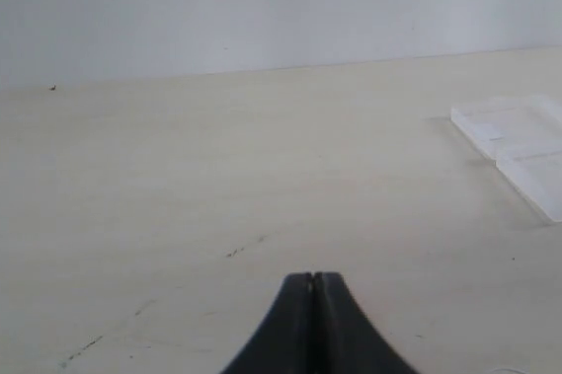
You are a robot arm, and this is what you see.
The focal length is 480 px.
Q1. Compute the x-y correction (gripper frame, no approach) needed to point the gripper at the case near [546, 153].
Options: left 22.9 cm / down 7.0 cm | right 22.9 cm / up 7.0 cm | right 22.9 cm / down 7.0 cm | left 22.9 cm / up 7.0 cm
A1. right 22.9 cm / down 7.0 cm

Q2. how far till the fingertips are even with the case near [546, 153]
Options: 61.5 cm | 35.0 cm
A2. 35.0 cm

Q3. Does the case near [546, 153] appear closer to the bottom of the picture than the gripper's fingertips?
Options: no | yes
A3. no

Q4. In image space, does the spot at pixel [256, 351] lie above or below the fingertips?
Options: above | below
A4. below

